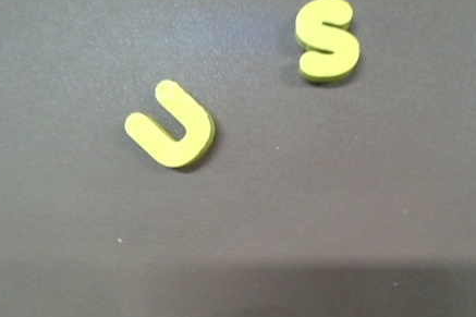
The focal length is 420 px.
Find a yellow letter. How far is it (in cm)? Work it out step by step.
Pixel: (331, 56)
Edges: (298, 43), (353, 36)
Span in pixels = sqrt((353 - 298)**2 + (43 - 36)**2) = 55 px
True span ~ 1.8 cm
Distance = focal length * true span / span in pixels = 420 * 1.8 / 55 = 13.7 cm
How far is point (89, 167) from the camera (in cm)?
14.5
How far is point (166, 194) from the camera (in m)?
0.147
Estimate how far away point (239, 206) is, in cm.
14.8
